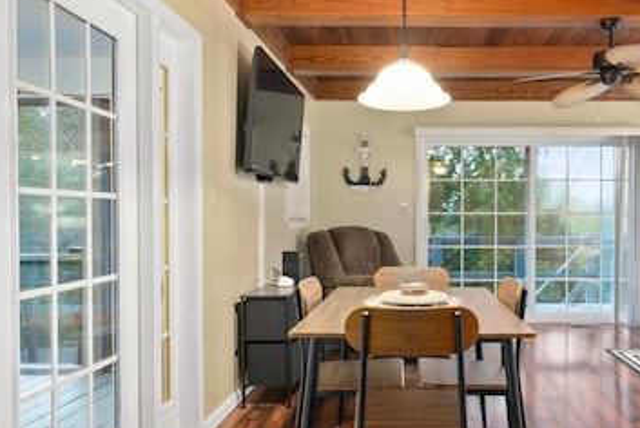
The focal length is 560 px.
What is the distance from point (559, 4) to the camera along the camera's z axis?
3.09 m

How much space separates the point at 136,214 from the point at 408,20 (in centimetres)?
190

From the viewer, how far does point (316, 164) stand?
5.91 metres

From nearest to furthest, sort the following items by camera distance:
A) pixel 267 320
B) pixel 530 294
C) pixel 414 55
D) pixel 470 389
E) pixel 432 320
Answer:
pixel 432 320 → pixel 470 389 → pixel 267 320 → pixel 414 55 → pixel 530 294

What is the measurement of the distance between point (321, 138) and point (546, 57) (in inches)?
97.3

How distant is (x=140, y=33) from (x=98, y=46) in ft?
0.94

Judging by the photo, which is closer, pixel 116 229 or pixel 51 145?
pixel 51 145

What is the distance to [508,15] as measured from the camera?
3157 mm

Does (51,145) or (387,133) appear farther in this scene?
(387,133)

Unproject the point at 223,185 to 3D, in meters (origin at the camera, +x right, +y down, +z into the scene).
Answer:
(-0.52, -0.16, 3.27)

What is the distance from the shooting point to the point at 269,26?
4.04 metres

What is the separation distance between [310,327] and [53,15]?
133 cm

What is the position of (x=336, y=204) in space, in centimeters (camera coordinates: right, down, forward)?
(20, -10, 589)

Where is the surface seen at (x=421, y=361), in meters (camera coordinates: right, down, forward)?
(0.47, 0.67, 2.46)

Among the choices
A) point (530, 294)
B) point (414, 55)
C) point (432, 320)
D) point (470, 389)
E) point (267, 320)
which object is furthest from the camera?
point (530, 294)

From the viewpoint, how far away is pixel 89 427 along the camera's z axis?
215 centimetres

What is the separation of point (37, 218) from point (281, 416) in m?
1.87

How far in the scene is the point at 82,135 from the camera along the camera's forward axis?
2.14m

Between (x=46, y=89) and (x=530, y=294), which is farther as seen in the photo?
(x=530, y=294)

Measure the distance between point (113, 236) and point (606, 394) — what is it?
295 centimetres

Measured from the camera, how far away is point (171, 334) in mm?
2849

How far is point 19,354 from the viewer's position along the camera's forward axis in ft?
5.93

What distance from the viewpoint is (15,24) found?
179 centimetres
